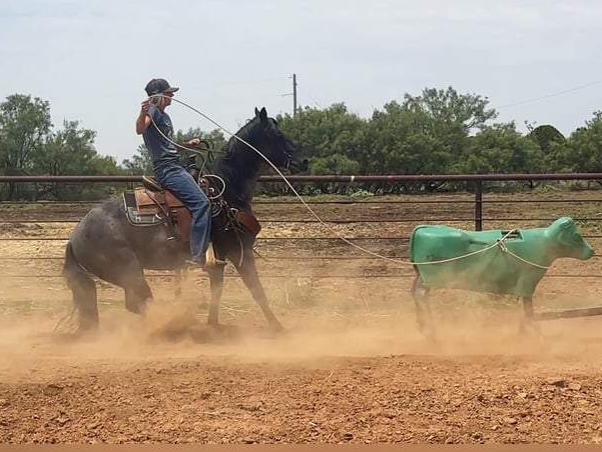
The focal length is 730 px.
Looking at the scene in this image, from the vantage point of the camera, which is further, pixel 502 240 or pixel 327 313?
pixel 327 313

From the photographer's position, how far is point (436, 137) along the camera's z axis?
119 feet

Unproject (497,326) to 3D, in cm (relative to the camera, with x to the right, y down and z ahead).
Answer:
(190, 97, 703)

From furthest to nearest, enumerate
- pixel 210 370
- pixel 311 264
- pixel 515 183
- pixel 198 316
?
pixel 515 183 → pixel 311 264 → pixel 198 316 → pixel 210 370

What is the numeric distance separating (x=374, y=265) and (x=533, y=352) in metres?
5.73

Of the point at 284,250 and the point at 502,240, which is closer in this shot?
the point at 502,240

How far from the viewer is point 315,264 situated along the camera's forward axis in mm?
11368

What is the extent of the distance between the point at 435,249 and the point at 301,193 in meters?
17.5

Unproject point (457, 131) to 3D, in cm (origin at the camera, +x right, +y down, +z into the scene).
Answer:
(803, -483, 3704)

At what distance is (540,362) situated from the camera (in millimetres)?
5544

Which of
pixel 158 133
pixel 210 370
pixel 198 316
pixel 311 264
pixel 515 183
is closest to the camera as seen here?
pixel 210 370

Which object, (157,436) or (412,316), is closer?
(157,436)

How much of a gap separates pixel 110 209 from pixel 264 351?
2.00m

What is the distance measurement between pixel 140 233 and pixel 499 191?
24.2m

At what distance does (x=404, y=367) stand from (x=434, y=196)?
20652 mm

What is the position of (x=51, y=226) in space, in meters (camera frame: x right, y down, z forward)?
(-5.57, 0.01, 16.47)

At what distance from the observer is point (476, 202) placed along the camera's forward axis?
8351 millimetres

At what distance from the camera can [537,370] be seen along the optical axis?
522 cm

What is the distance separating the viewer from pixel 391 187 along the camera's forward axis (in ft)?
86.7

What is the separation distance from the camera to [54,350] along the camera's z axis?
6.50 m

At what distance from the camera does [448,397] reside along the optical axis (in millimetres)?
4455

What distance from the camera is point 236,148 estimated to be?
697 centimetres

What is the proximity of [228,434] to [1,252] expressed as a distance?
10173mm
